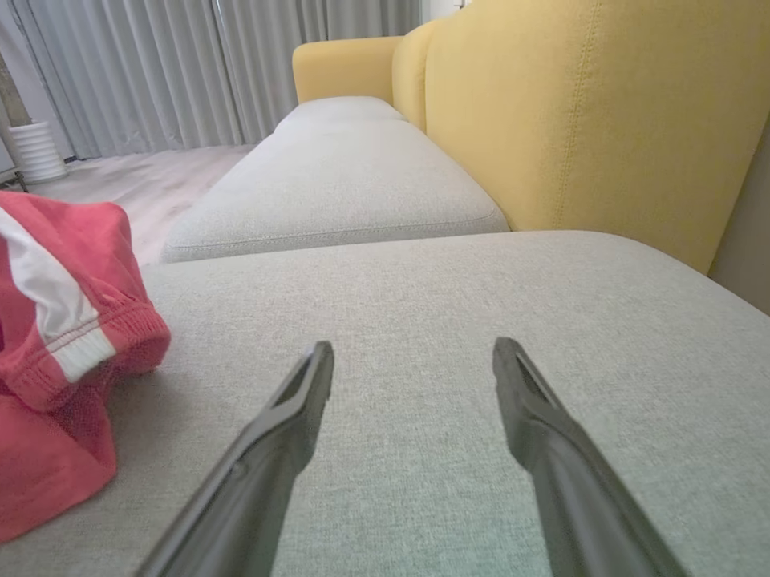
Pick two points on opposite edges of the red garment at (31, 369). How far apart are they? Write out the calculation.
Physical span: about 15.2 cm
Edge pixels: (31, 195), (31, 528)
Span in the image = 528 - 195 = 333 px
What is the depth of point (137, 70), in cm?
303.9
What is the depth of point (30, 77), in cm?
287.3
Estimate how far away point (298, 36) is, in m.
3.052
